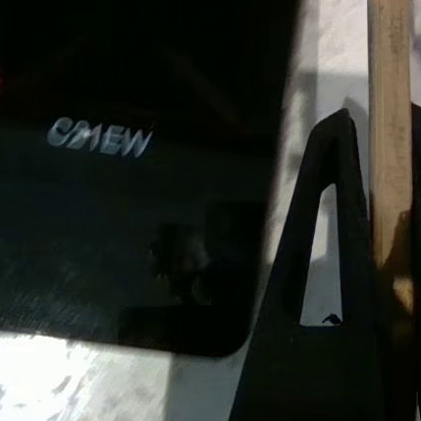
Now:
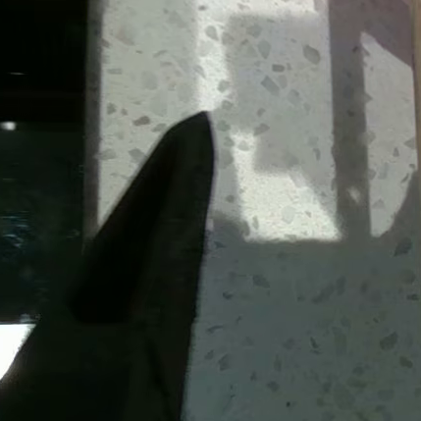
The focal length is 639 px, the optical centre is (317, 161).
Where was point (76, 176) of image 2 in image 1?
[259, 232]
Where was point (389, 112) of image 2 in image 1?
out of view
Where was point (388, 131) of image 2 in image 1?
out of view
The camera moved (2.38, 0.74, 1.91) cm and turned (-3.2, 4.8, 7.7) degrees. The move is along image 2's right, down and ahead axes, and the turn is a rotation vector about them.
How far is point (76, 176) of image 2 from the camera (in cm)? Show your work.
Match in image 1: (259, 232)
Lens distortion: small
Corrected for the turn = (259, 232) rotated by (3.2, -4.8, -7.7) degrees = (213, 207)
Parallax in x = 213 - 76 = 137 px
Pixels from centre = 213 - 317 = -104 px
Depth = (focal length × move right - pixels from centre × move ahead) / parallax = (639 × 2.38 - (-104) × 1.91) / 137 = (1520.82 - (-198.64)) / 137 = 1719.46 / 137 = 12.6 cm
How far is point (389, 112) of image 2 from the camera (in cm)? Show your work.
Match in image 1: out of view, so can't triangulate
Depth ≈ 14.0 cm
